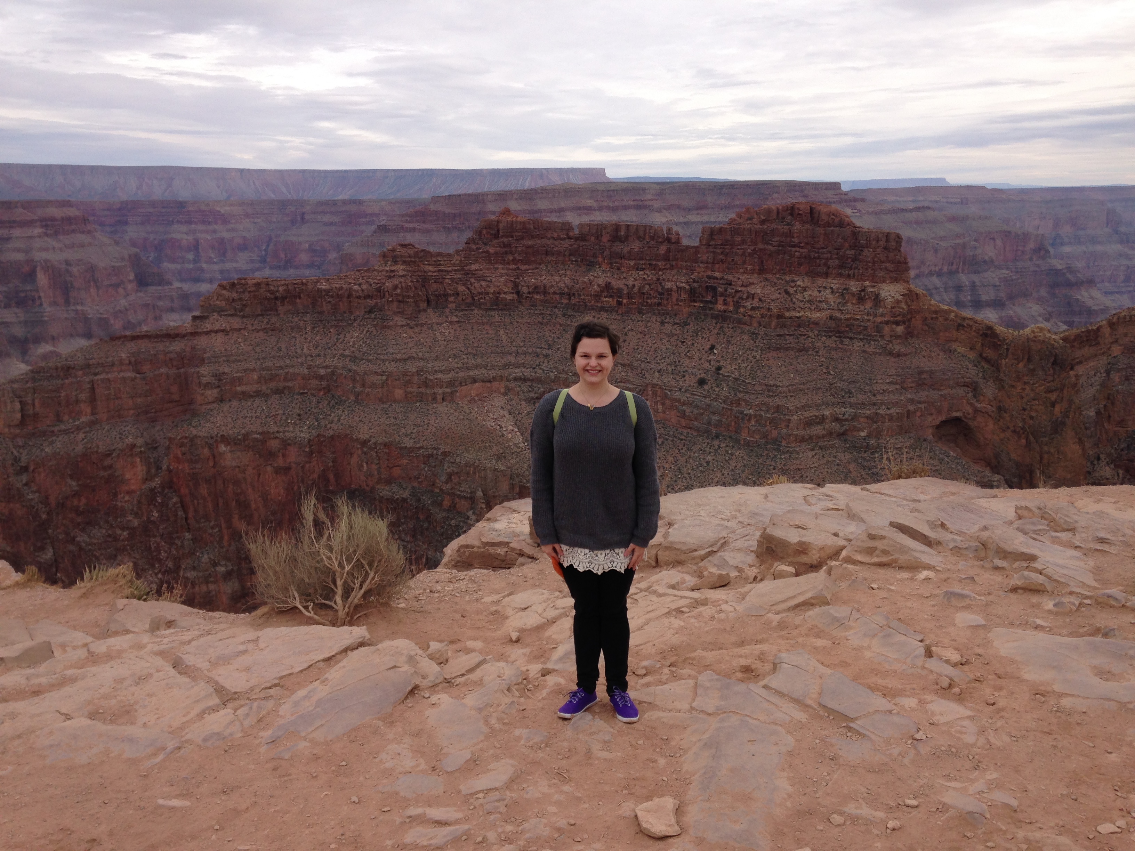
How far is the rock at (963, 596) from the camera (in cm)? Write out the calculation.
Edges: (940, 594), (982, 600)
Real size ≈ 23.4 cm
Apparent size = √((982 − 940)² + (600 − 594)²) = 42 px
Focal length ≈ 1080 px
Depth = focal length × real size ÷ apparent size = 1080 × 23.4 ÷ 42 = 601.7 cm
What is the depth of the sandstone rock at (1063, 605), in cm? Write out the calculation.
Edges: (1042, 603), (1078, 606)
Real size ≈ 19.2 cm
Apparent size = √((1078 − 1042)² + (606 − 603)²) = 36 px
Depth = focal length × real size ÷ apparent size = 1080 × 19.2 ÷ 36 = 576.0 cm
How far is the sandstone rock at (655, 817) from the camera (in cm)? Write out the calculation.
Edges: (635, 810), (676, 810)
Real size ≈ 13.9 cm
Apparent size = 676 − 635 = 41 px
Depth = focal length × real size ÷ apparent size = 1080 × 13.9 ÷ 41 = 366.1 cm
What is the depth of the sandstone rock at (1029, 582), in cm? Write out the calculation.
Edges: (1010, 583), (1054, 585)
Real size ≈ 25.1 cm
Apparent size = √((1054 − 1010)² + (585 − 583)²) = 44 px
Depth = focal length × real size ÷ apparent size = 1080 × 25.1 ÷ 44 = 616.1 cm
